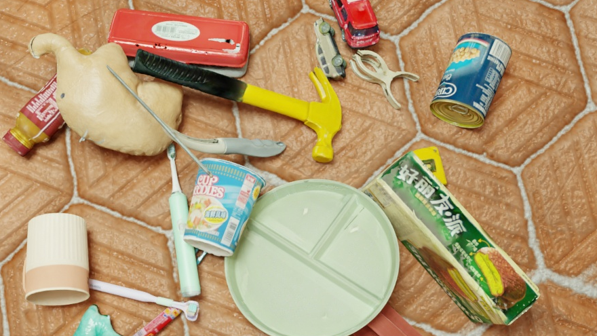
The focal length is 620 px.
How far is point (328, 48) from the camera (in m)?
0.874
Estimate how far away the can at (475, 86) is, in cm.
86.2
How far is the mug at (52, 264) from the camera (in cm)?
84.4
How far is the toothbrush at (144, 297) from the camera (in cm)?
85.5
